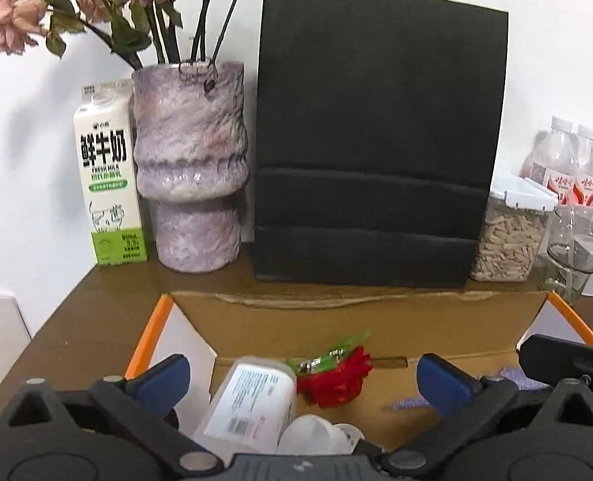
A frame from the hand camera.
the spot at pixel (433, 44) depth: 299 millimeters.
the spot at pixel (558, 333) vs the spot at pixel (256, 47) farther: The spot at pixel (256, 47).
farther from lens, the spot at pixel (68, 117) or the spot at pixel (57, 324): The spot at pixel (68, 117).
